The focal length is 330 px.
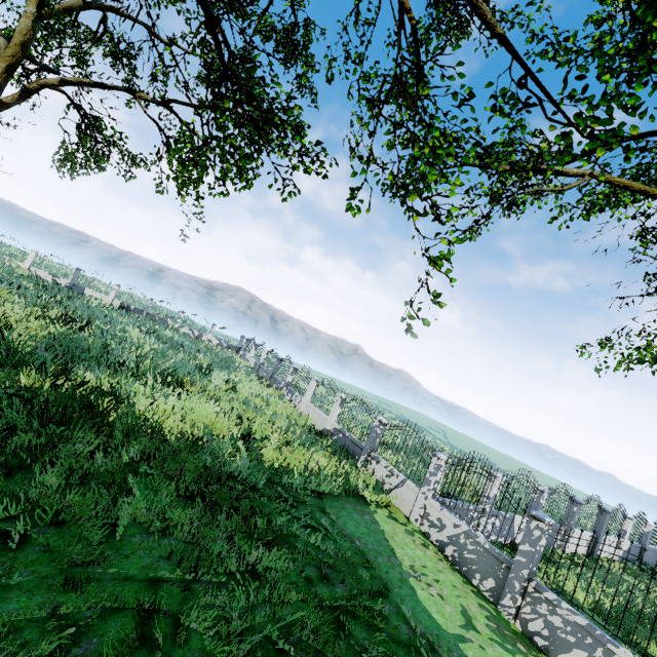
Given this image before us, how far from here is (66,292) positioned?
25.9 m

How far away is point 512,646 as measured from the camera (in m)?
6.37

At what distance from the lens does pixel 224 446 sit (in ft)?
30.5

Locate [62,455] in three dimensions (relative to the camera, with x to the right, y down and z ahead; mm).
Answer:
(-4847, 2307, 5977)

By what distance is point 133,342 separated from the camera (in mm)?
17578

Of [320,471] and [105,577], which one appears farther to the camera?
[320,471]

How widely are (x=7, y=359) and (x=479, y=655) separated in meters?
12.6

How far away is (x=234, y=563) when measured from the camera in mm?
5242

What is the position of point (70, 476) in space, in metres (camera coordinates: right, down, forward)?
(-4.41, 2.53, 5.61)

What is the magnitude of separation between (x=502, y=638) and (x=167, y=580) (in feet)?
21.4

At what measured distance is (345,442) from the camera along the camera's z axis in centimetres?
1459

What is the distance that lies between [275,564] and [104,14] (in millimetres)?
41488

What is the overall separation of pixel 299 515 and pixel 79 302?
23.1 meters

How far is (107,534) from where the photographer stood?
4.86 meters

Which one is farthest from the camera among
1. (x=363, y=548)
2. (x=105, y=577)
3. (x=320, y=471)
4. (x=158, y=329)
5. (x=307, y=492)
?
(x=158, y=329)

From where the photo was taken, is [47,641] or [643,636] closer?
[47,641]

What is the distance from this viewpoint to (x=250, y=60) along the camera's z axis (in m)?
9.74

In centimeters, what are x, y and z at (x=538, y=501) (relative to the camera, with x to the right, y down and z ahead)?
(848, 699, 1327)

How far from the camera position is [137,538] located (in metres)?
5.02

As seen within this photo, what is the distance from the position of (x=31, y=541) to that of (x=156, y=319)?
30.3 metres

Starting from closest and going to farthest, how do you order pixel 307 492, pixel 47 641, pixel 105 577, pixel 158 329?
1. pixel 47 641
2. pixel 105 577
3. pixel 307 492
4. pixel 158 329

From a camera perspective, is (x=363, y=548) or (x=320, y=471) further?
(x=320, y=471)

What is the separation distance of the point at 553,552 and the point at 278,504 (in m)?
14.3
